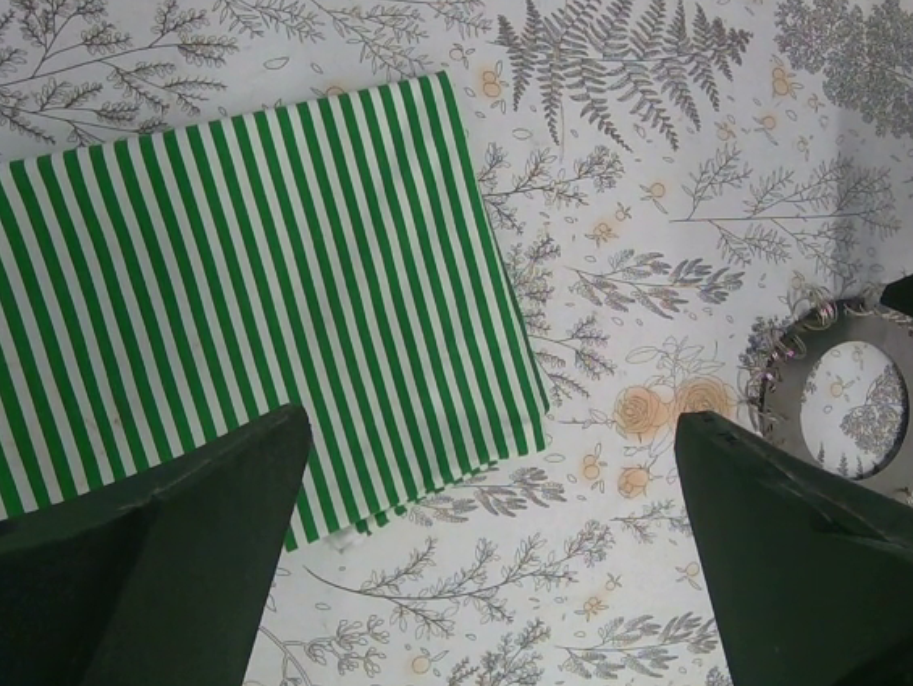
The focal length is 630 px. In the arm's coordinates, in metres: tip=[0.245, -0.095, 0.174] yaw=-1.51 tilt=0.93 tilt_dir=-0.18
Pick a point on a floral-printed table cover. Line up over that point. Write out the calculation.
Floral-printed table cover: at (715, 131)
Where the gripper would land: (393, 388)
Error right in the picture ≈ 0.183 m
Error up in the picture ≈ 0.143 m
Picture right, in the arm's axes = (cos(yaw), sin(yaw)) = (cos(-1.51), sin(-1.51)) = (0.061, -0.998)
Picture up, in the arm's axes = (-sin(yaw), cos(yaw)) = (0.998, 0.061)
Move = error right · picture right + error up · picture up = 0.183 · (0.061, -0.998) + 0.143 · (0.998, 0.061) = (0.154, -0.174) m
New position = tip + move = (0.245, -0.095) + (0.154, -0.174) = (0.399, -0.269) m
Distance to move = √(0.154² + (-0.174)²) = 0.232 m
Lined up to begin with (within 0.02 m)? 0.232 ≥ 0.02, so no
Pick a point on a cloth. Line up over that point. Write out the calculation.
Cloth: at (201, 277)
Where the gripper would land: (393, 388)
Error right in the picture ≈ -0.084 m
Error up in the picture ≈ 0.049 m
Picture right, in the arm's axes = (cos(yaw), sin(yaw)) = (cos(-1.51), sin(-1.51)) = (0.061, -0.998)
Picture up, in the arm's axes = (-sin(yaw), cos(yaw)) = (0.998, 0.061)
Move = error right · picture right + error up · picture up = -0.084 · (0.061, -0.998) + 0.049 · (0.998, 0.061) = (0.044, 0.087) m
New position = tip + move = (0.245, -0.095) + (0.044, 0.087) = (0.289, -0.008) m
Distance to move = √(0.044² + 0.087²) = 0.097 m
Lined up to begin with (within 0.02 m)? 0.097 ≥ 0.02, so no
